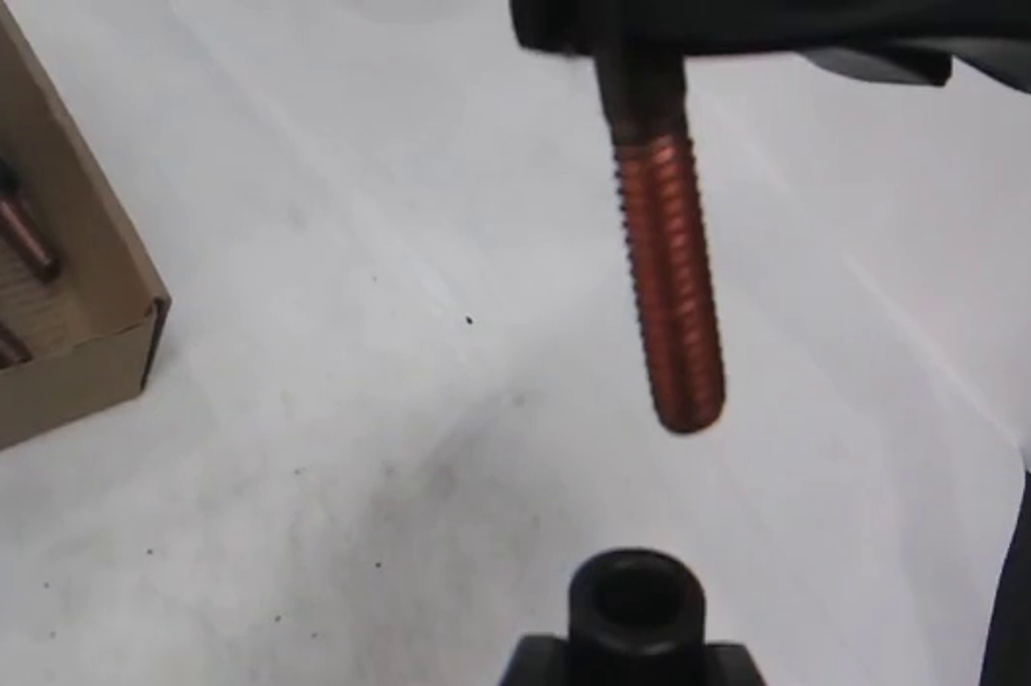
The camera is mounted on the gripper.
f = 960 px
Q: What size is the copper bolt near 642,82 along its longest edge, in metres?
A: 0.036 metres
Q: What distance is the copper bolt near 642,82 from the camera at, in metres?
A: 0.085 metres
